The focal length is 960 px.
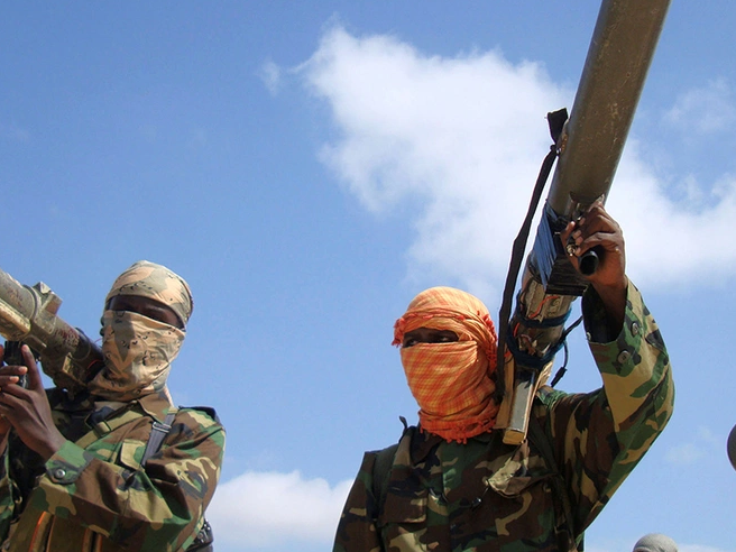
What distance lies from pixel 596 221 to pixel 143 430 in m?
2.66

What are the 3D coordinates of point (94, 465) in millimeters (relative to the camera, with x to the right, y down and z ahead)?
(-1277, 885, 4430)

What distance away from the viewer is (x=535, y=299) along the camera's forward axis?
14.3 ft

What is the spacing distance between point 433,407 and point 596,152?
160 centimetres

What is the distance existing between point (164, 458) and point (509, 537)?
169 centimetres

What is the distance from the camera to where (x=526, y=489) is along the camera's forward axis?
4399 mm

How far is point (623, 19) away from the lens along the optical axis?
3357 millimetres

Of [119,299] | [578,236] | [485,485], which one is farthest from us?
[119,299]

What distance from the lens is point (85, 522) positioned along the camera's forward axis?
14.1 feet

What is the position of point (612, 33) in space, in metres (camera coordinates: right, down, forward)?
(0.86, -0.86, 3.40)

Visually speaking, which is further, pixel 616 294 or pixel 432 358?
pixel 432 358

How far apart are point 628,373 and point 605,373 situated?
0.09 m

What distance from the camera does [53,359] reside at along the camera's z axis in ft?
17.1

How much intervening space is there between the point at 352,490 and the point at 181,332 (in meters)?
1.40

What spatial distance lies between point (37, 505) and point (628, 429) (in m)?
2.64

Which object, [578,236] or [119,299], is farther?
[119,299]

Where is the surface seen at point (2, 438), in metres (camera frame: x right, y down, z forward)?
(-1.88, 0.84, 4.86)

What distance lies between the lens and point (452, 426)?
4.72 m

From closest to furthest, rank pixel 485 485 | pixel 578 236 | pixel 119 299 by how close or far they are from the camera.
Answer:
pixel 578 236 → pixel 485 485 → pixel 119 299

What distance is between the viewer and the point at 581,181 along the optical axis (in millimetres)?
3790

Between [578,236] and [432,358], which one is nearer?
[578,236]

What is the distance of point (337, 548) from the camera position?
4.67 m

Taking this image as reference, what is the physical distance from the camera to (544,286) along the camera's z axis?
4.14 metres
